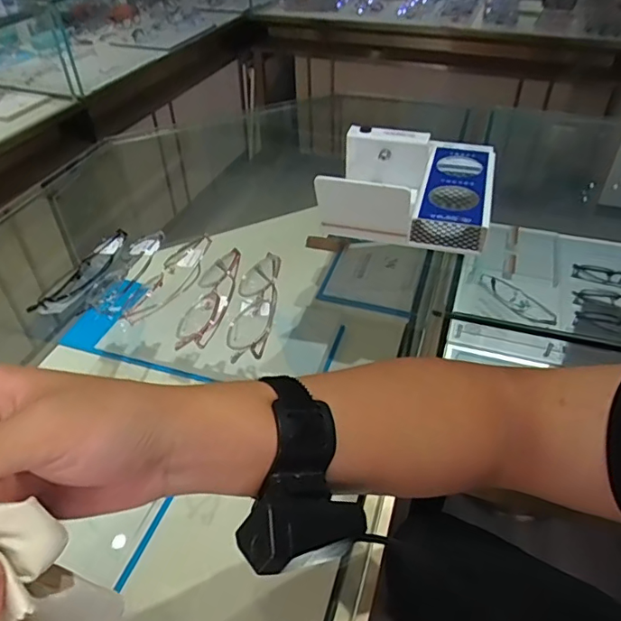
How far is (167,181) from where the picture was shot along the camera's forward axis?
2060mm

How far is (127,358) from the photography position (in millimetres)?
753

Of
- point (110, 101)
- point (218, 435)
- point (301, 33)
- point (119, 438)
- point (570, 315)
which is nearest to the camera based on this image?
point (119, 438)

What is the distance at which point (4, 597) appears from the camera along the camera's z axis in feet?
0.64

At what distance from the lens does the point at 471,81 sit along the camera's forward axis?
2.09 m

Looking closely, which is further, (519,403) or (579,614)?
(579,614)

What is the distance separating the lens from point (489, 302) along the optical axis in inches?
32.00

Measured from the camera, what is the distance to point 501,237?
936 millimetres

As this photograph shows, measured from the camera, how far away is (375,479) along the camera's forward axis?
12.76 inches

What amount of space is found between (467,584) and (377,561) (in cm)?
14.9

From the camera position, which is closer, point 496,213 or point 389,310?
point 389,310

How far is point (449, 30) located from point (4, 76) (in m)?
1.63

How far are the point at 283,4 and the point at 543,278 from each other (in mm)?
2085

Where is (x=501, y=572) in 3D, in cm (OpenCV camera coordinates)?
(23.0, 31.6, 62.8)

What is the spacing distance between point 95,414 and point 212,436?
6.3 cm

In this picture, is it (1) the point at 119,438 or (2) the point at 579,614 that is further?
(2) the point at 579,614

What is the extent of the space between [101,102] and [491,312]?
1.73 metres

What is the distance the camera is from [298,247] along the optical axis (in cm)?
95.9

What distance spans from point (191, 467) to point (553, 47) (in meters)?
2.23

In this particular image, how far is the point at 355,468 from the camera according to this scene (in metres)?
0.32

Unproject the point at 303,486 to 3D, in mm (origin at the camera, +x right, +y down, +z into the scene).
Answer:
(-4, 98, 290)

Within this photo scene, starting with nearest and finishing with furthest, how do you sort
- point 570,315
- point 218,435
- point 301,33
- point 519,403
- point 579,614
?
point 218,435 → point 519,403 → point 579,614 → point 570,315 → point 301,33

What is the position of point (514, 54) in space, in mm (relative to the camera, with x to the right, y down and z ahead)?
(785, -986, 2006)
